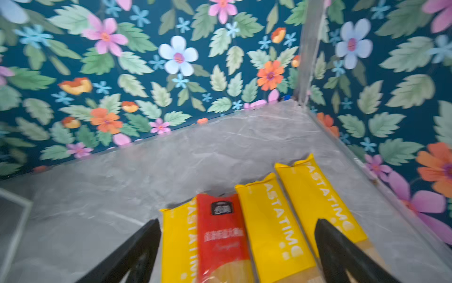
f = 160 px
For the next grasp on the yellow bag seen at (284, 260), shift left or shift right?
A: right
B: left
A: right

How far forward must the end effector still travel before its fingertips draw level with the yellow bag seen at (284, 260)?
A: 31 millimetres
B: 15 millimetres
C: 65 millimetres
C: 65 millimetres

